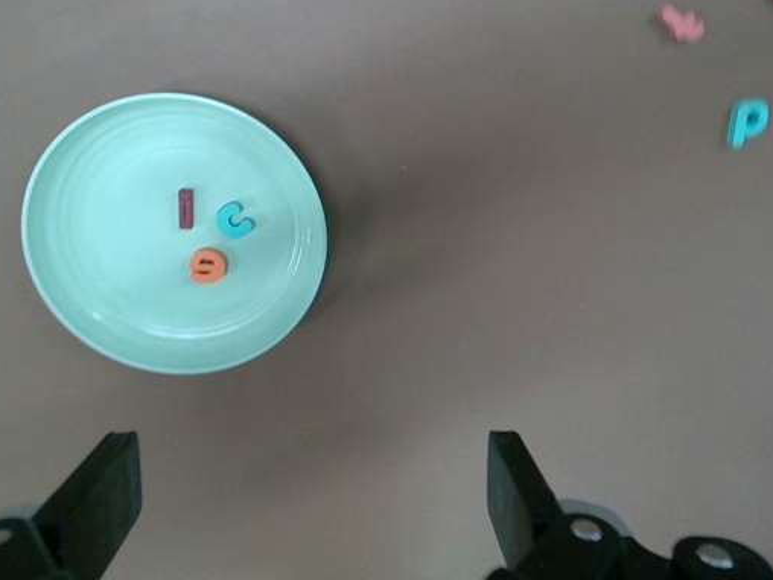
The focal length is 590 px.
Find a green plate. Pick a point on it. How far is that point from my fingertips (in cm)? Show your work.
Where the fingertips would meet: at (316, 444), depth ≈ 16.4 cm
Green plate: at (110, 245), depth ≈ 40.6 cm
Forward = object depth − fingertip depth = 40.6 − 16.4 = 24.2 cm
Right of the fingertips ≈ -15.8 cm
Down from the fingertips ≈ -4.5 cm
Straight-line distance = √(forward² + right² + down²) = √(24.2² + (-15.8)² + (-4.5)²) = 29.2 cm
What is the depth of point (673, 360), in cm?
48.9
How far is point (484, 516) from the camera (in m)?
0.520
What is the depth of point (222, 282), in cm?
42.3
